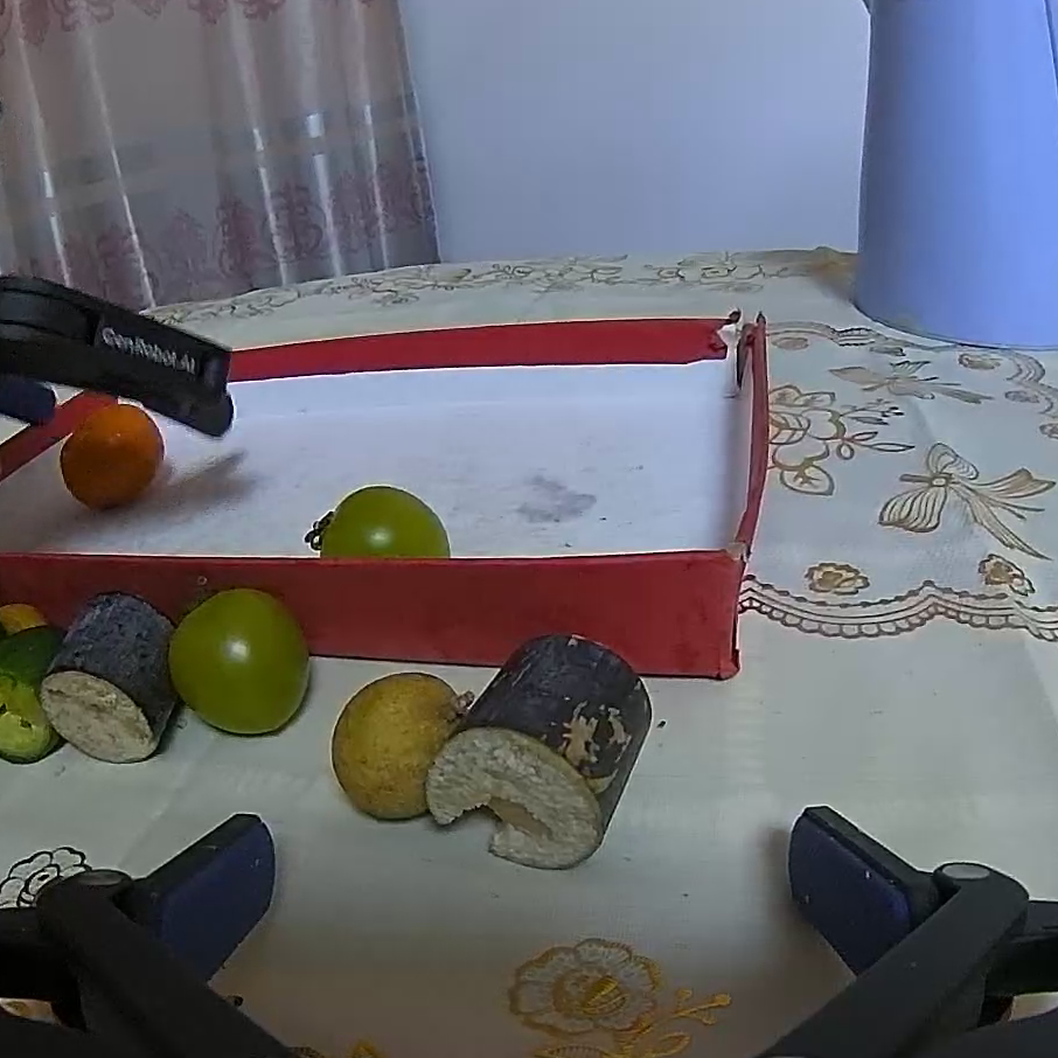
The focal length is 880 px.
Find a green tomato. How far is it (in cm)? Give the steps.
Position in the image: (238, 647)
Endpoints: (191, 611), (294, 715)
Span in pixels = sqrt((294 - 191)^2 + (715 - 611)^2) = 146 px
Real span: about 3.6 cm
Depth = focal length * real span / span in pixels = 880 * 3.6 / 146 = 21.7 cm
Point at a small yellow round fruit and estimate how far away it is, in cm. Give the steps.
Position in the image: (395, 726)
Endpoints: (365, 812), (415, 673)
Span in pixels = sqrt((415 - 365)^2 + (812 - 673)^2) = 148 px
Real span: about 3.1 cm
Depth = focal length * real span / span in pixels = 880 * 3.1 / 148 = 18.4 cm
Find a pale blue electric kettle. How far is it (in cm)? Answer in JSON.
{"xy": [985, 231], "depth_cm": 39.5}
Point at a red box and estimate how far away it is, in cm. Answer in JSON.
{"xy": [524, 431], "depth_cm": 35.0}
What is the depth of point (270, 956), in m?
0.153
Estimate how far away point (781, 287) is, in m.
0.537
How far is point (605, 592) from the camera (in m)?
0.201
